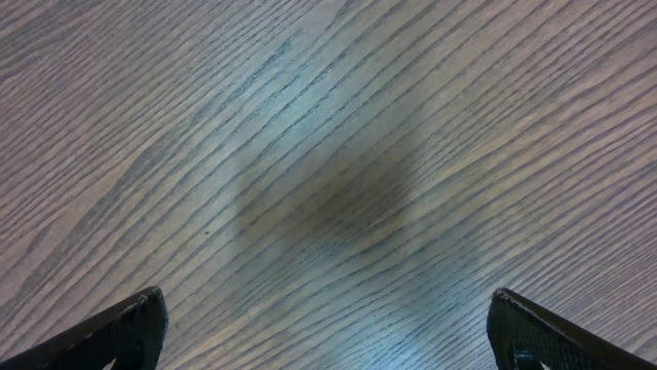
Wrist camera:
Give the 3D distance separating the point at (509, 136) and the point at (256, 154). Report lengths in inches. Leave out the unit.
6.1
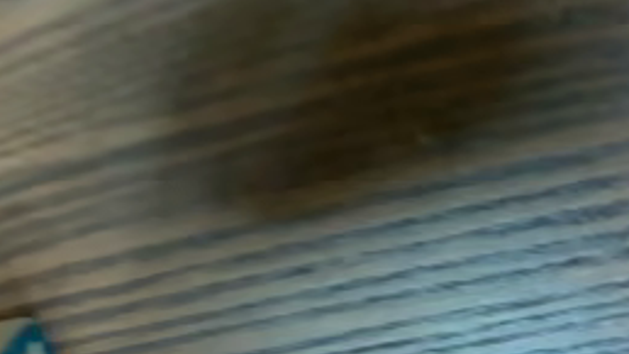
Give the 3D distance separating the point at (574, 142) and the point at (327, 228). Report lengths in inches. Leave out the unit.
1.4
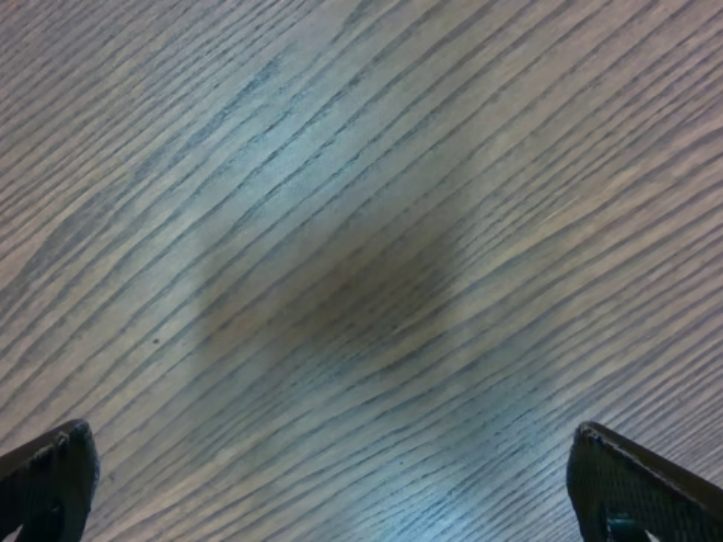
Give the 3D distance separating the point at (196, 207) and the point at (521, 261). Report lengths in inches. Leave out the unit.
5.4
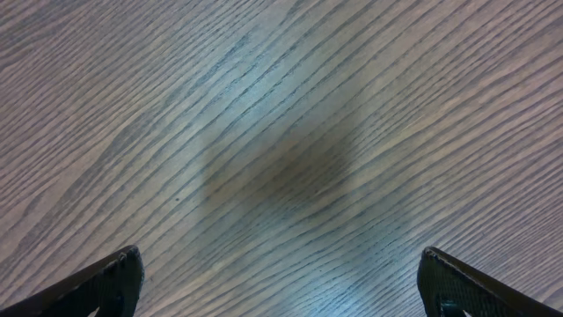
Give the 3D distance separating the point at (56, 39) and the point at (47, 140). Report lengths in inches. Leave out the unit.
2.8
